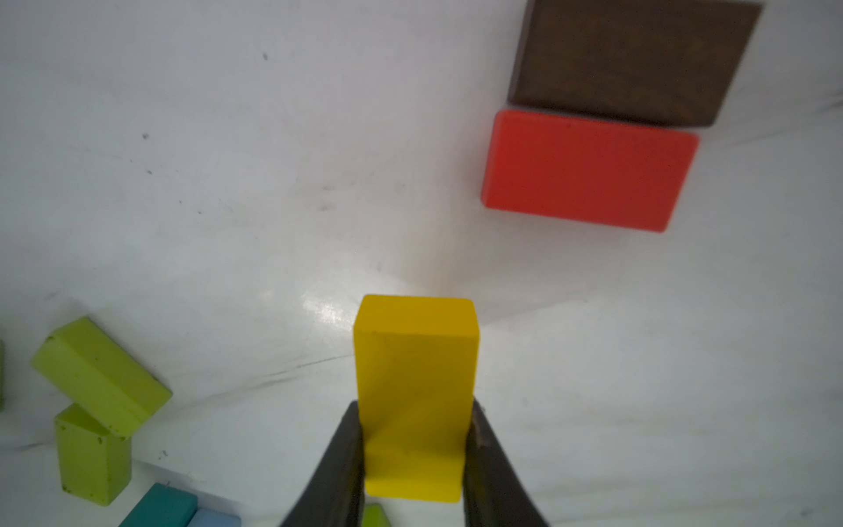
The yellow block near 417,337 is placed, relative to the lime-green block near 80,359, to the right in this shot.
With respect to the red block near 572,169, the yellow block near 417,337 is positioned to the left in the frame.
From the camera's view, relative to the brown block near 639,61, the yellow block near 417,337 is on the left.
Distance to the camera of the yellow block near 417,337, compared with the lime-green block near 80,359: closer.
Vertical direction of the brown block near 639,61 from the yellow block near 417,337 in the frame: up
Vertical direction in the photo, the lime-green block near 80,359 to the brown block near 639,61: up.
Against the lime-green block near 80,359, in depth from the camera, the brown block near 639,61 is closer.
